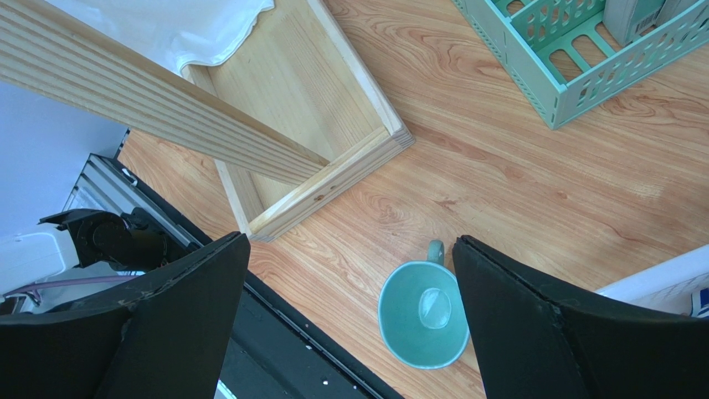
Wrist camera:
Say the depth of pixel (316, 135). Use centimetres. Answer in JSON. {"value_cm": 48.1}
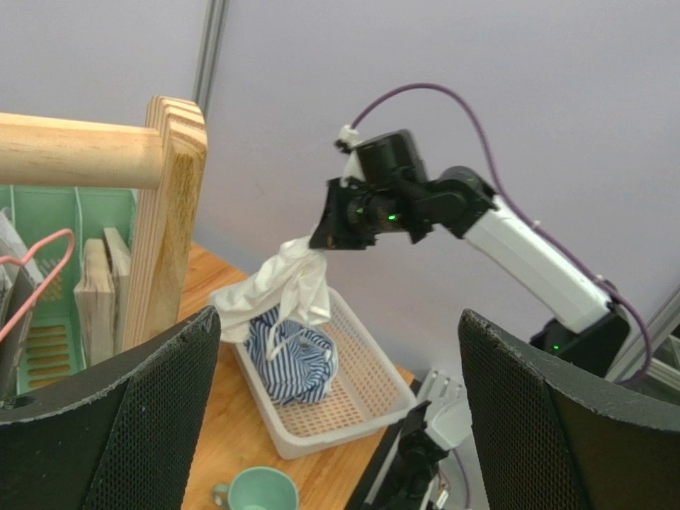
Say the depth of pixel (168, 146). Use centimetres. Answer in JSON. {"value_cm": 20.6}
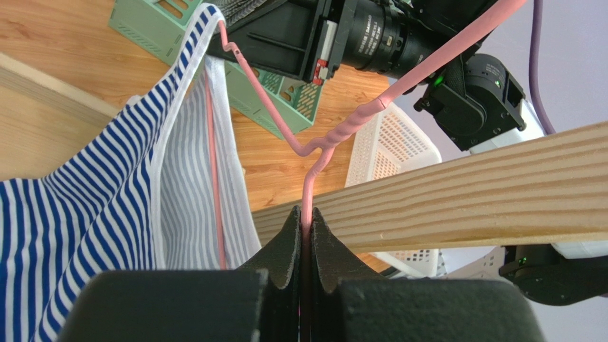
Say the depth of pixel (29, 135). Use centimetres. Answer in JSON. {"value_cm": 34.8}
